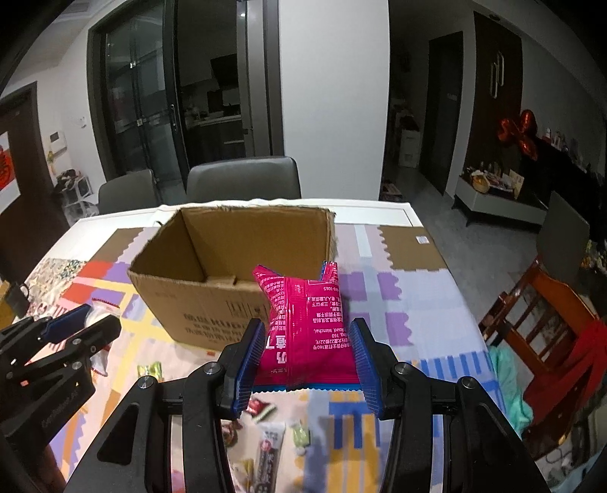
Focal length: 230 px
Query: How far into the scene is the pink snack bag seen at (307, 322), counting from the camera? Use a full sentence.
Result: In camera coordinates, the pink snack bag seen at (307, 322) has a depth of 10.0 cm.
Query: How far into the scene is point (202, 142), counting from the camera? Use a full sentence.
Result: In camera coordinates, point (202, 142) has a depth of 297.0 cm.
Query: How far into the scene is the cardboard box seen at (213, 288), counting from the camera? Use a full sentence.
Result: In camera coordinates, the cardboard box seen at (213, 288) has a depth of 19.8 cm.
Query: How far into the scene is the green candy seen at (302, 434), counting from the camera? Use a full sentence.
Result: In camera coordinates, the green candy seen at (302, 434) has a depth of 21.3 cm.
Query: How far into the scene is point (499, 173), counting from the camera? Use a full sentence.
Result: In camera coordinates, point (499, 173) has a depth of 169.8 cm.
